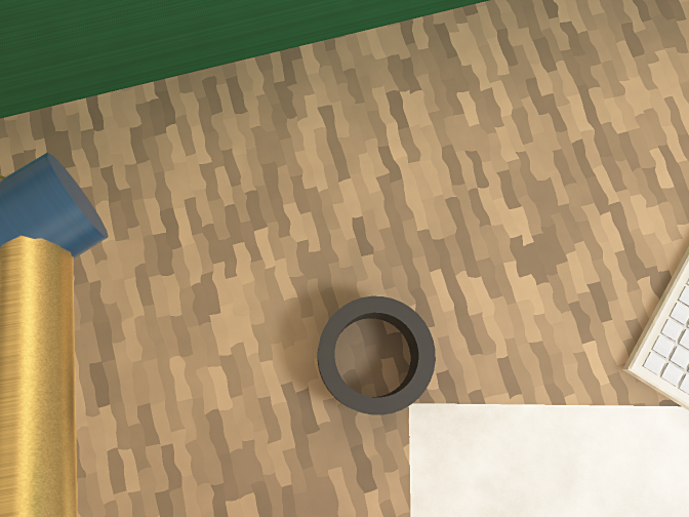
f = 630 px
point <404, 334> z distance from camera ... 24 inches.
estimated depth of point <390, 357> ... 24 inches.
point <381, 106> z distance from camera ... 26 inches.
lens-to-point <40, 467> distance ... 11 inches.
